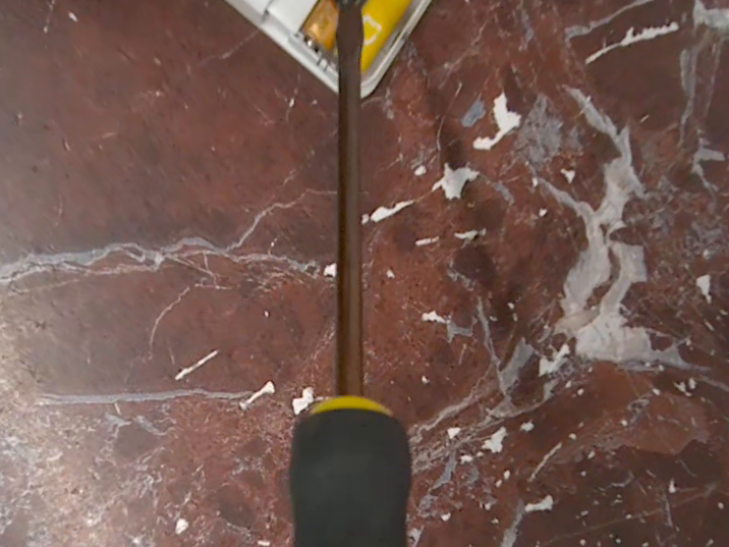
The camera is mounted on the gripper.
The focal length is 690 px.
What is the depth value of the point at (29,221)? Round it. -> about 21 centimetres
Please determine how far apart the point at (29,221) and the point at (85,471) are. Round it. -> about 7 centimetres
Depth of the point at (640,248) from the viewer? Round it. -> about 24 centimetres
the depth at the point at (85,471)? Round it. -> about 21 centimetres
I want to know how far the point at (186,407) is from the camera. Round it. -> about 21 centimetres
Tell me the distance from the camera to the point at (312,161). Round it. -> about 22 centimetres
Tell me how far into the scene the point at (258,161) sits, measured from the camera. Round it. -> about 22 centimetres
